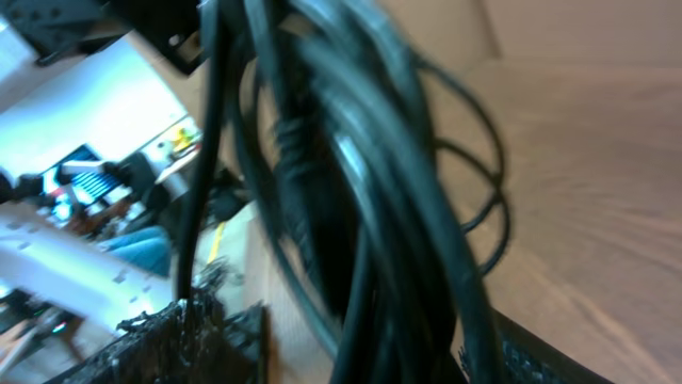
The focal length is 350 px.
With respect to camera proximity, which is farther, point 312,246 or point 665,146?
point 665,146

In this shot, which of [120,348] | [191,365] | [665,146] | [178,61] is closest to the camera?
[120,348]

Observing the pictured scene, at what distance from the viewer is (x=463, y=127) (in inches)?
28.27

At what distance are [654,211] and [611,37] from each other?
38.9cm

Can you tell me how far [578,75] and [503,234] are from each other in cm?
42.2

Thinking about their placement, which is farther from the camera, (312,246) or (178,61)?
(178,61)

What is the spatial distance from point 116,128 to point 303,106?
4584 millimetres

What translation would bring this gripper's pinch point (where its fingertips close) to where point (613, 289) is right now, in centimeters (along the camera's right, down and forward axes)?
(25.8, 5.8, 22.6)

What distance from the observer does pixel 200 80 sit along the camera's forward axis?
846 millimetres

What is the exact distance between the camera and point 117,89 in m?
3.75

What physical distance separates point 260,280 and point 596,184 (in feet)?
1.88

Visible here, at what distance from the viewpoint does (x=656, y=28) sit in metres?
0.51

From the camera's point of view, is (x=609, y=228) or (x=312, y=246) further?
(x=609, y=228)

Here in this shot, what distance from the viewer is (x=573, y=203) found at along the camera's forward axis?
16.52 inches

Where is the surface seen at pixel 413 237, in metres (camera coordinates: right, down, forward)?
(0.016, 0.010, 0.073)

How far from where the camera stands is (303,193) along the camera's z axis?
0.08 metres

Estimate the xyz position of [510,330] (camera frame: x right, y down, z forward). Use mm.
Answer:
(38, 31, 75)

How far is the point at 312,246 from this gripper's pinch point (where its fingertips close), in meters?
0.02

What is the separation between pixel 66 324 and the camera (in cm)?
176.1

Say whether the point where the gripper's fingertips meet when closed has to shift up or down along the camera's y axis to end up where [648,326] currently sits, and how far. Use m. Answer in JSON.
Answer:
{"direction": "down", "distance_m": 0.078}

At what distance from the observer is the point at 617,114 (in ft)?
1.64

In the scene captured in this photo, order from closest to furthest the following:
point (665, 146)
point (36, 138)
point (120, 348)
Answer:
point (120, 348)
point (665, 146)
point (36, 138)

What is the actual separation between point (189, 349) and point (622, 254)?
0.41m

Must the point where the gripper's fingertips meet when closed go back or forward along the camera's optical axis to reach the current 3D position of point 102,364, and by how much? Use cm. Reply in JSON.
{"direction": "back", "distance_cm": 3.6}

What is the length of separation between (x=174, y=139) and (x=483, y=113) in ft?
13.46

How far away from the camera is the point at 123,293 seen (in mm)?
359

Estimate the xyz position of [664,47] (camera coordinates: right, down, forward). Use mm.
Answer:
(490, -215, 516)
